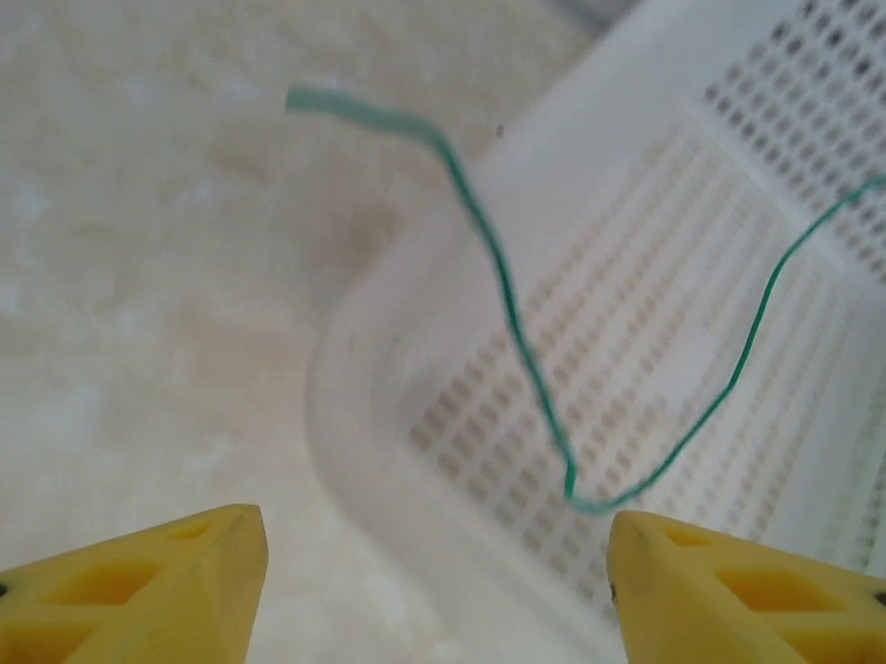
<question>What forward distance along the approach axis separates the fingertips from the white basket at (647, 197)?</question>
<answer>23.2 cm.</answer>
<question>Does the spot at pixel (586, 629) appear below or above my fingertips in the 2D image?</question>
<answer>Below.</answer>
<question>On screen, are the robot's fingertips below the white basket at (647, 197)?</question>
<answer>Yes.</answer>
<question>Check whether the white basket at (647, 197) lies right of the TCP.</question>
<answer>Yes.</answer>
